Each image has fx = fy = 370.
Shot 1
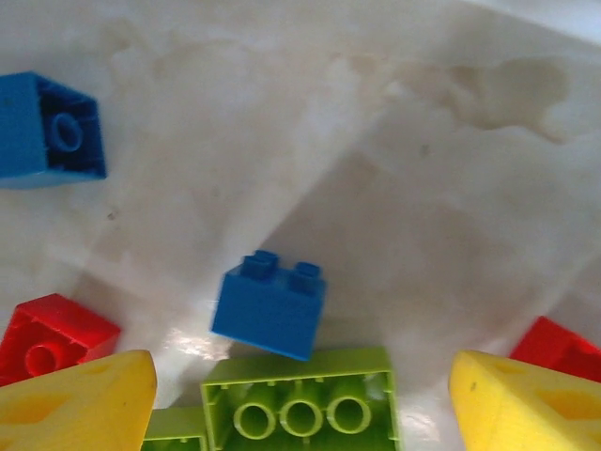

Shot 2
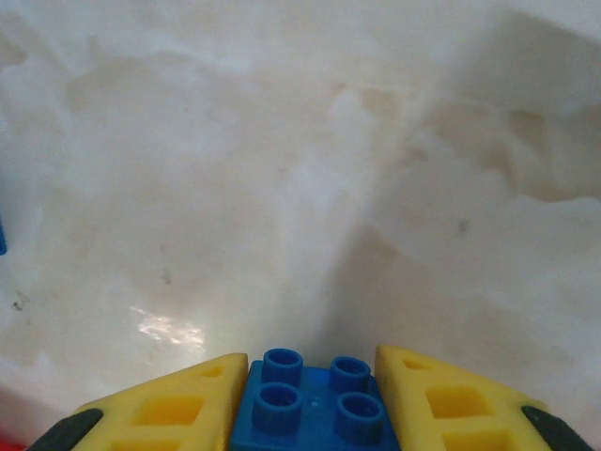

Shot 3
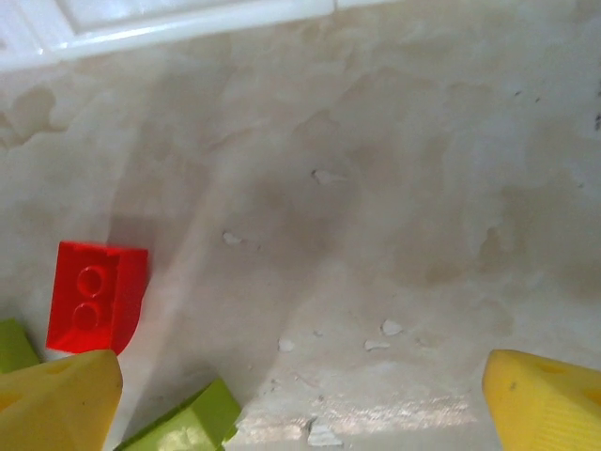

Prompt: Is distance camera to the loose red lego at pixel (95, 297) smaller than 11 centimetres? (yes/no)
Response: No

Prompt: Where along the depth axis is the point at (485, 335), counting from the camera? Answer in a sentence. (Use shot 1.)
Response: Looking through the camera, the point at (485, 335) is about 14 centimetres away.

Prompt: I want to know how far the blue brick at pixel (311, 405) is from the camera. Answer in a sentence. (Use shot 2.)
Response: The blue brick at pixel (311, 405) has a depth from the camera of 8 centimetres.

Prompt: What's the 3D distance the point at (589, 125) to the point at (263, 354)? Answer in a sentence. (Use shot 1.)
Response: From the point at (589, 125) to the point at (263, 354) it is 14 centimetres.

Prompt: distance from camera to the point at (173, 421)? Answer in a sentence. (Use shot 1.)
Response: The point at (173, 421) appears at a camera distance of 14 centimetres.

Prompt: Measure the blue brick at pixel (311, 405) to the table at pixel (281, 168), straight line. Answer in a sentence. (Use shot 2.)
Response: A straight line from the blue brick at pixel (311, 405) to the table at pixel (281, 168) would be 6 centimetres long.

